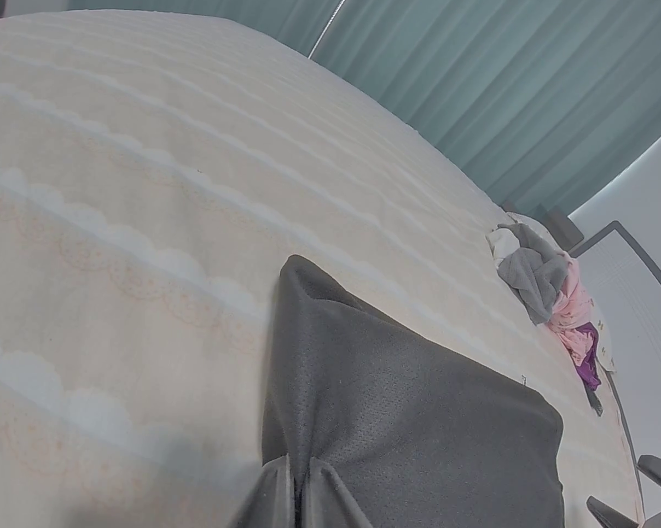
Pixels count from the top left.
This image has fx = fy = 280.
Looking from the camera, how much further away is point (383,159) than point (131,405)? Answer in a sentence.

It's 14.9 inches farther away.

Looking from the camera, how much further away is point (225,104) than point (73,378)? Answer in a sentence.

It's 8.4 inches farther away.

Looking from the camera, how much further away is point (336,129) than point (434,512)? Answer in a sentence.

It's 12.6 inches farther away.

Has point (125,392) got more than 7.5 inches of space between it and the camera? Return a boolean.

False

How far do you reckon point (383,159) is from point (434,512)? Answer in a sentence.

My estimate is 17.8 inches.

How much distance lies between point (336,129) and point (131,405), point to point? Answer in a sentence.

It's about 17.2 inches.

Measure the straight-line distance from point (225,104) to point (73,378). Answer in a sentence.

That's roughly 11.9 inches.

